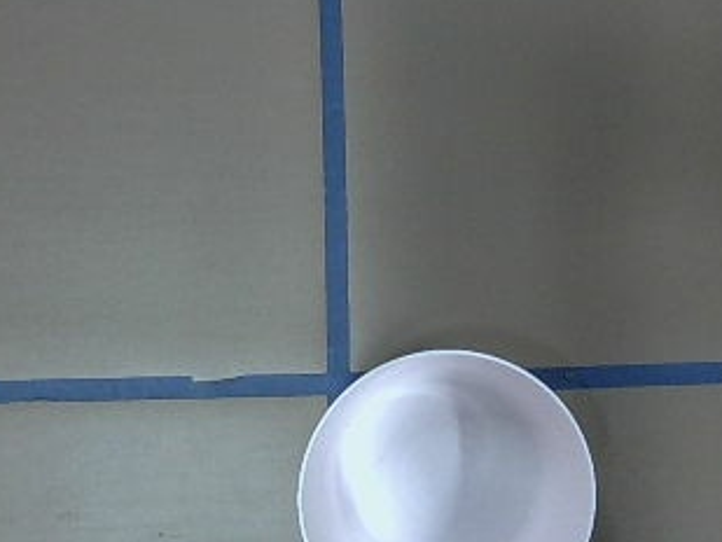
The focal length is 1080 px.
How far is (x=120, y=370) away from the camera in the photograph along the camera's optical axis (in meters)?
0.481

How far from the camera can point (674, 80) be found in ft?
1.546

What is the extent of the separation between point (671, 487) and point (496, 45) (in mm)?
210

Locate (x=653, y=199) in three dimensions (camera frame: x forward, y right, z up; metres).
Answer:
(0.472, 0.129, 0.031)

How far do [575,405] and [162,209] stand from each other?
0.201m

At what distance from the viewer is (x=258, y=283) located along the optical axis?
47.9 centimetres

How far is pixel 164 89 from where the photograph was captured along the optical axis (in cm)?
47.9

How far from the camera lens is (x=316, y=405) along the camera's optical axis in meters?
0.478

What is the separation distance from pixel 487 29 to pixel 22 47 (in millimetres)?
202

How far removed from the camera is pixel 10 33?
481mm

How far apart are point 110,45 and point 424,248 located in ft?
0.531

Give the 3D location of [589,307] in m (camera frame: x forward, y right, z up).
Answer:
(0.474, 0.101, -0.016)

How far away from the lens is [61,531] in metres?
0.482

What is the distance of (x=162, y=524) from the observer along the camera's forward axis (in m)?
0.481

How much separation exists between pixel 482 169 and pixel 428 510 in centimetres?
15.2

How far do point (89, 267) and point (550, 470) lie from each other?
0.714 feet

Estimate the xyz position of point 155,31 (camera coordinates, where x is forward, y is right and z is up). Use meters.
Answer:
(0.479, -0.089, 0.104)

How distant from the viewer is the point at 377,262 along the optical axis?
0.477 m
